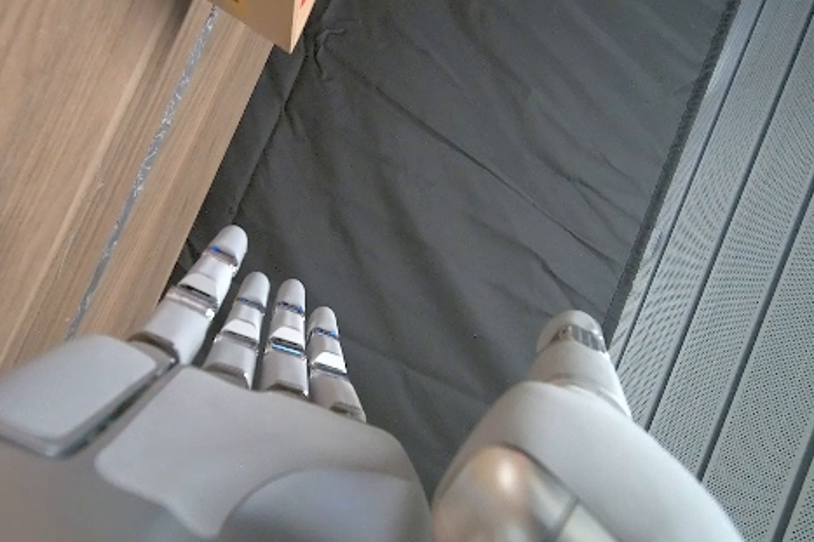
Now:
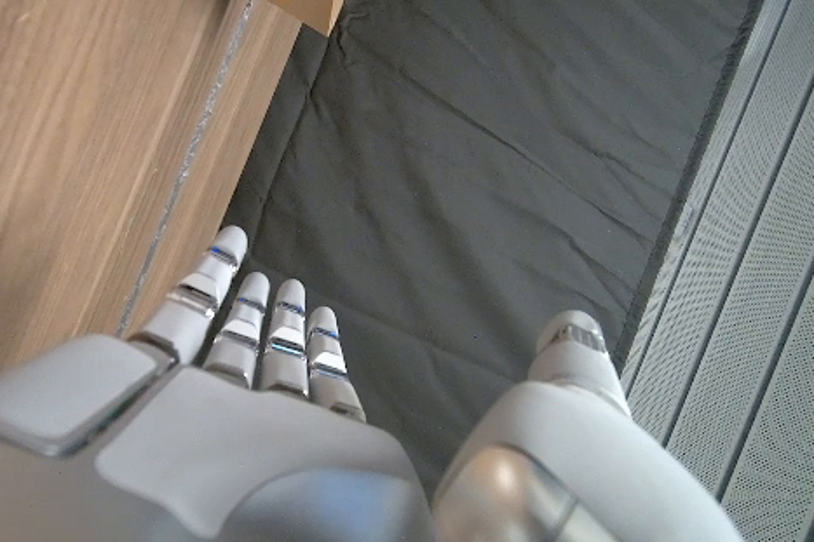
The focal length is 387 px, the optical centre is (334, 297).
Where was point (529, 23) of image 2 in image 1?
[504, 48]
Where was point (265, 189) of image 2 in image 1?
[237, 202]
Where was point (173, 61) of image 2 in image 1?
[118, 70]
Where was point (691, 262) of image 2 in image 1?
[658, 284]
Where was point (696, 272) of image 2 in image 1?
[663, 294]
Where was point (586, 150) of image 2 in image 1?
[559, 175]
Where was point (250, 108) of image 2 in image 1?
[218, 120]
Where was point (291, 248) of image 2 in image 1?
[262, 263]
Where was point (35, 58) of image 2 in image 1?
out of view
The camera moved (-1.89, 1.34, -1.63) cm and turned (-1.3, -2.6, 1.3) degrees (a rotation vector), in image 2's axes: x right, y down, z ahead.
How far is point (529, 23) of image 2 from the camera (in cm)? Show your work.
Match in image 1: (504, 48)
Lens distortion: small, but non-square pixels can throw off triangulation
Estimated depth ≈ 75.2 cm
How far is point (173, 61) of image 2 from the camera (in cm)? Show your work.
Match in image 1: (118, 70)
Lens distortion: small, but non-square pixels can throw off triangulation
Estimated depth ≈ 26.9 cm
